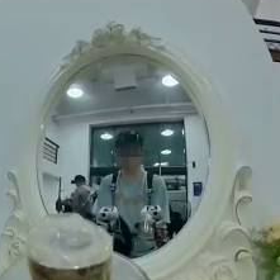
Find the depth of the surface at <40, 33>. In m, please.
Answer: I'd say 0.664 meters.
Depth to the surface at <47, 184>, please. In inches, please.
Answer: About 18.9 inches.
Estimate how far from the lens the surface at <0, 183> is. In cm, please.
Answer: 46.4 centimeters or so.
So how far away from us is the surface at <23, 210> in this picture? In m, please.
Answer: Its depth is about 0.418 meters.
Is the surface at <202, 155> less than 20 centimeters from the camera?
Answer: no
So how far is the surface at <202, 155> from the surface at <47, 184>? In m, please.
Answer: They're about 0.412 meters apart.
